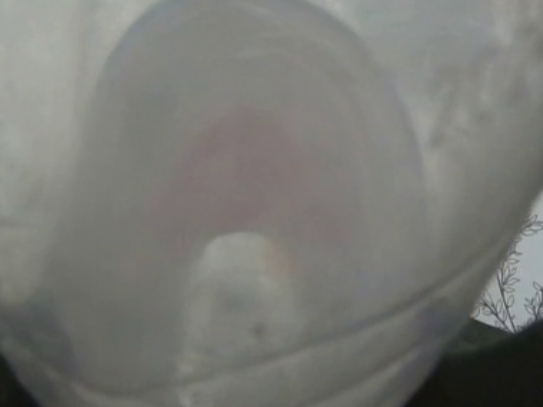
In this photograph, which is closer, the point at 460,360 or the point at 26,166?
the point at 460,360

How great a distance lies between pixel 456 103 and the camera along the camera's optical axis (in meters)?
0.22

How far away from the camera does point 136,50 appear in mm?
211

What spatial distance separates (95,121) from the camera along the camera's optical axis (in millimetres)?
205

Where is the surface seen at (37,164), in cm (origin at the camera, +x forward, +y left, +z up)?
(20.7, 8.8, 1.5)

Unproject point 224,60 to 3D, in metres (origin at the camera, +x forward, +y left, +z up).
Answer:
(0.207, 0.018, 0.054)

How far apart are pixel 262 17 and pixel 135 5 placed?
5.2 cm

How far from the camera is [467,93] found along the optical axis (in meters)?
0.22

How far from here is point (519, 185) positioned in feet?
0.75

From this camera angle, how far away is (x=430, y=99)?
0.22m

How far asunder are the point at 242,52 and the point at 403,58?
0.06m

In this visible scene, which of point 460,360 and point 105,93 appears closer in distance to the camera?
point 460,360

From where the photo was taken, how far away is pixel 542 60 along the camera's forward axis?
0.743ft

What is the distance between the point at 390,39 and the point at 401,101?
25mm

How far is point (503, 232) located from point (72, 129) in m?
0.17

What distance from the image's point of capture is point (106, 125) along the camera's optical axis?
8.02 inches

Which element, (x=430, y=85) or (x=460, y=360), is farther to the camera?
(x=430, y=85)
